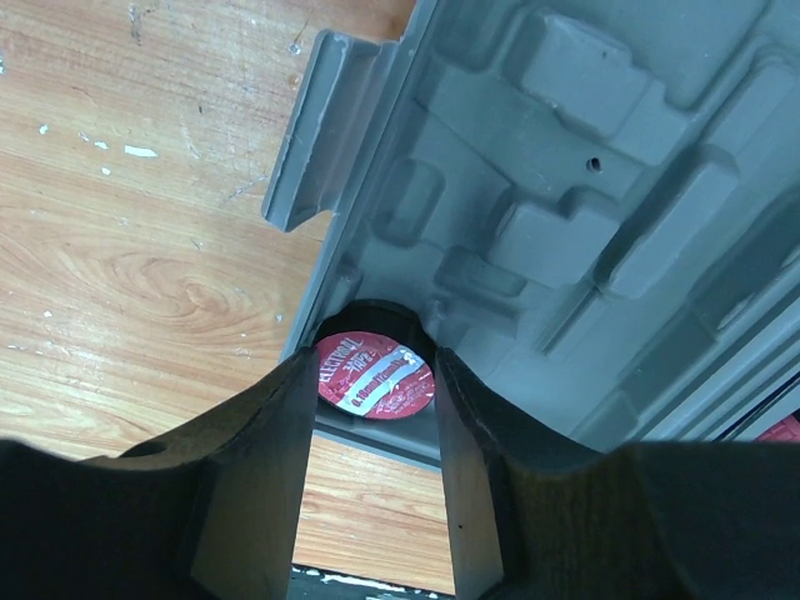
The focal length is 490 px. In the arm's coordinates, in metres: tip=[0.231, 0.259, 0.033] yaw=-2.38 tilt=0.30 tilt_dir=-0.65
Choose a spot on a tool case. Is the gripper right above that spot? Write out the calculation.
Tool case: pixel (563, 178)
Where the gripper would land: (375, 360)
Offset right in the picture ~ 0.049 m
Offset up in the picture ~ 0.056 m
Picture right, in the arm's axes = (cos(yaw), sin(yaw)) = (cos(-2.38), sin(-2.38)) = (-0.724, -0.690)
Picture up, in the arm's axes = (-sin(yaw), cos(yaw)) = (0.690, -0.724)
Move = offset right * picture right + offset up * picture up = 0.049 * (-0.724, -0.690) + 0.056 * (0.690, -0.724) = (0.003, -0.074) m
Goal = tip + move = (0.231, 0.259) + (0.003, -0.074) = (0.234, 0.185) m
Distance to move = sqrt(0.003**2 + (-0.074)**2) = 0.074 m
Lined up (within 0.02 m)? 0.074 >= 0.02, so no
